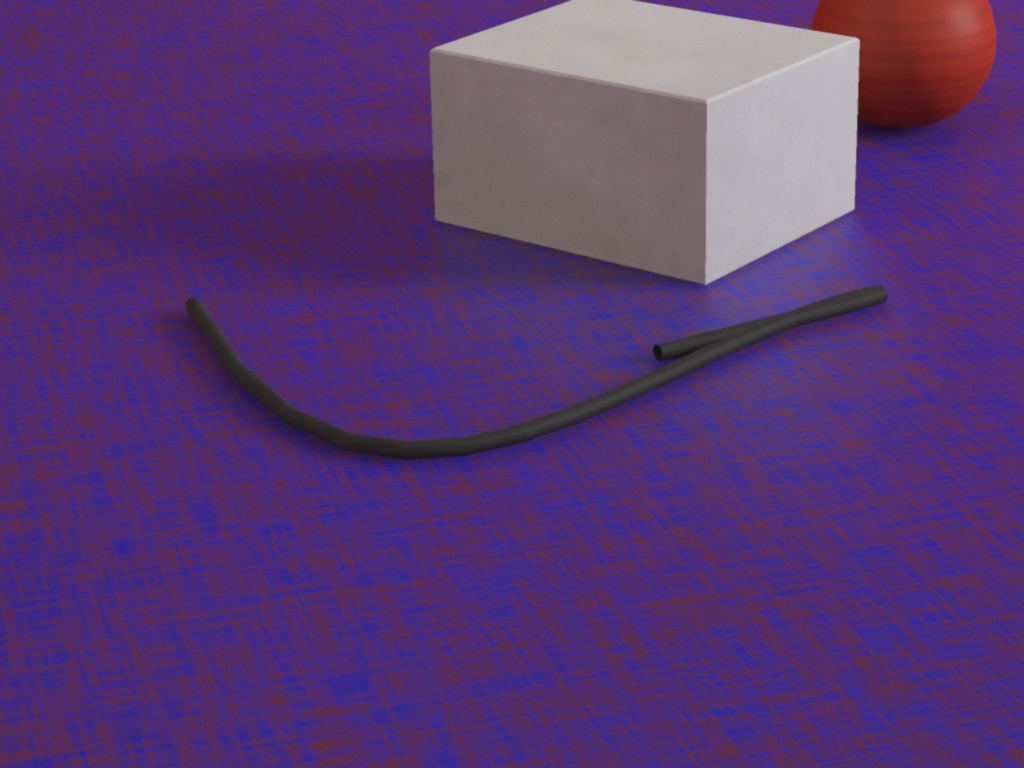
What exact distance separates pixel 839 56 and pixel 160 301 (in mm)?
211

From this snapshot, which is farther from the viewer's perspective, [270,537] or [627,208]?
[627,208]

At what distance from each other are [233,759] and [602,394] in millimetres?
183

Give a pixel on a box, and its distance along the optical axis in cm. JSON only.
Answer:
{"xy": [645, 134], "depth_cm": 72.9}

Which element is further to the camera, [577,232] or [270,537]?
[577,232]

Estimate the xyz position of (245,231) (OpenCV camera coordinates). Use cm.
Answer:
(-8.1, -4.6, 78.6)

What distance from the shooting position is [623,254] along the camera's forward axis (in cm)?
74.8

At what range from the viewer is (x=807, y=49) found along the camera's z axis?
759 mm

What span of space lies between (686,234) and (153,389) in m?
0.160

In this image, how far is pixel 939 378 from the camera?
0.667 m

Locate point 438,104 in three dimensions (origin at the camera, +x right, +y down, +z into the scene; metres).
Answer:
(-0.022, -0.083, 0.774)

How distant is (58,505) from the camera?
1.993 feet

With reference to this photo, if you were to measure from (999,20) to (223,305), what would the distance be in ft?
1.305

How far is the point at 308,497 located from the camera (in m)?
0.609

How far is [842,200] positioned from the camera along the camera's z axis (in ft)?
2.572

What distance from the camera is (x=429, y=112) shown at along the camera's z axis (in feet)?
2.949

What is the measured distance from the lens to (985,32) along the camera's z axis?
0.847 m

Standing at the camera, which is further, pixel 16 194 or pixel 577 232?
pixel 16 194
